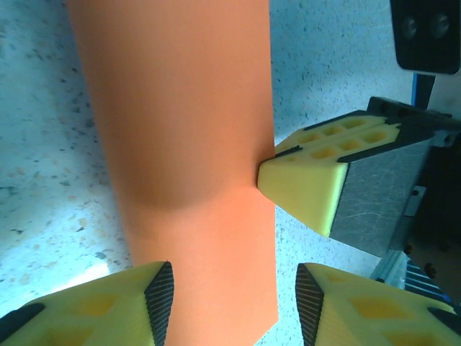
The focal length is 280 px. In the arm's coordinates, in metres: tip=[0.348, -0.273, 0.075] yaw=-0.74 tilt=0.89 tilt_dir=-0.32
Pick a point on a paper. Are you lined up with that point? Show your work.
Paper: pixel (188, 144)
Going straight down, the gripper lands at: (170, 246)
Gap right in the picture ≈ 0.003 m
Gap up in the picture ≈ 0.042 m
Picture right, in the arm's axes = (cos(yaw), sin(yaw)) = (cos(-0.74), sin(-0.74)) = (0.738, -0.674)
Picture up, in the arm's axes = (-sin(yaw), cos(yaw)) = (0.674, 0.738)
Move = gap right × picture right + gap up × picture up = 0.003 × (0.738, -0.674) + 0.042 × (0.674, 0.738) = (0.031, 0.029) m
Goal = tip + move = (0.348, -0.273) + (0.031, 0.029) = (0.379, -0.244) m
Length of the move = √(0.031² + 0.029²) = 0.042 m
Lined up (within 0.02 m)? 0.042 ≥ 0.02, so no
